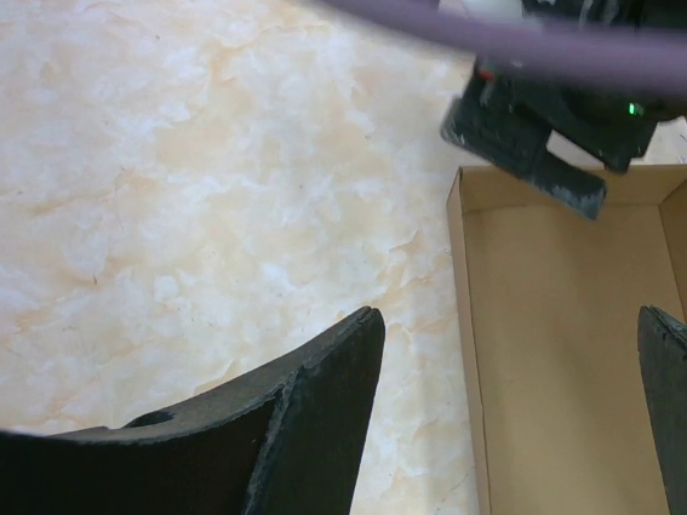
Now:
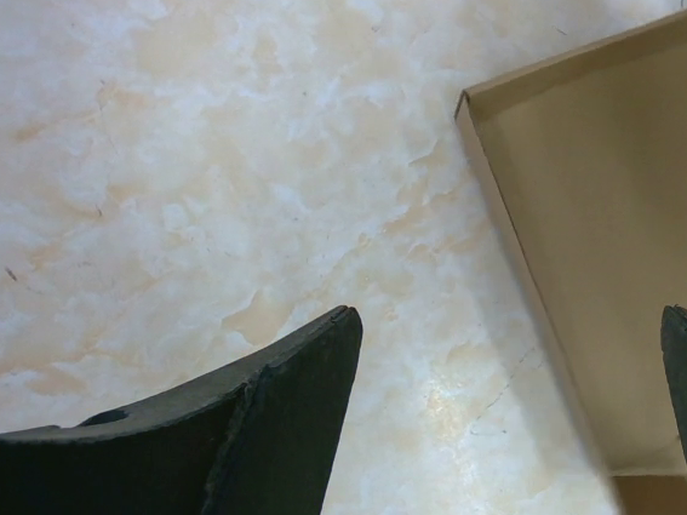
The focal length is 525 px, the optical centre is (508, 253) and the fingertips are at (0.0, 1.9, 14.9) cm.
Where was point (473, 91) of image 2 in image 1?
[466, 169]
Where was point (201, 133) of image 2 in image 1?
[203, 215]
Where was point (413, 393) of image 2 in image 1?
[379, 472]
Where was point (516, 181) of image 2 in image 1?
[487, 269]
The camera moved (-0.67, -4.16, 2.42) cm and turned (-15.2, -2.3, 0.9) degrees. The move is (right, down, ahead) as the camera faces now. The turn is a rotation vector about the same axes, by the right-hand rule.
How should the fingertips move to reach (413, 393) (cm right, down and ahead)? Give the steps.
Same point in image 1: (379, 472)
Lens distortion: small
With the camera's turn undone = (379, 472) rotated by (15.2, 2.3, -0.9) degrees = (411, 322)
Parallax in y = 322 − 393 = -71 px
Pixels from centre = 322 − 253 = 69 px
Depth = (focal length × move down − pixels from centre × move ahead) / parallax = (525 × (-4.16) − 69 × 2.42) / (-71) = (-2184 − 166.98) / (-71) = -2350.98 / (-71) = 33.1 cm
Right of the camera = (x − centre x) × depth / focal length = (413 − 508) × 33.1 / 525 = -6.0 cm
Down from the camera = (y − centre y) × depth / focal length = (393 − 253) × 33.1 / 525 = 8.8 cm
Offset = (right, down, depth) − fingertips = (-6.0, 8.8, 33.1) − (0.0, 1.9, 14.9) = (-6.0, 6.9, 18.2) cm
Between the fingers? no
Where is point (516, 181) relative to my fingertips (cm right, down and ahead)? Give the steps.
Same point in image 1: (487, 269)
Lens distortion: small
With the camera's turn undone = (487, 269) rotated by (15.2, 2.3, -0.9) degrees = (507, 128)
Parallax in y = 128 − 181 = -53 px
Pixels from centre = 128 − 253 = -125 px
Depth = (focal length × move down − pixels from centre × move ahead) / parallax = (525 × (-4.16) − (-125) × 2.42) / (-53) = (-2184 − (-302.5)) / (-53) = -1881.5 / (-53) = 35.5 cm
Right of the camera = (x − centre x) × depth / focal length = (516 − 508) × 35.5 / 525 = 0.5 cm
Down from the camera = (y − centre y) × depth / focal length = (181 − 253) × 35.5 / 525 = -4.9 cm
Offset = (right, down, depth) − fingertips = (0.5, -4.9, 35.5) − (0.0, 1.9, 14.9) = (0.5, -6.8, 20.6) cm
Between the fingers? no
